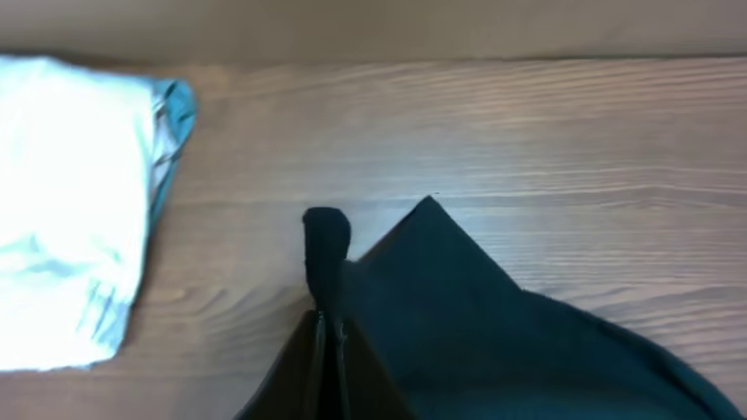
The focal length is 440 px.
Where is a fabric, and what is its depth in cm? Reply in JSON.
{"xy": [41, 139], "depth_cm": 39.8}
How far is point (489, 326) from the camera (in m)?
0.40
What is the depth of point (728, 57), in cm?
50.3
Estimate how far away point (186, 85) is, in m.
0.49
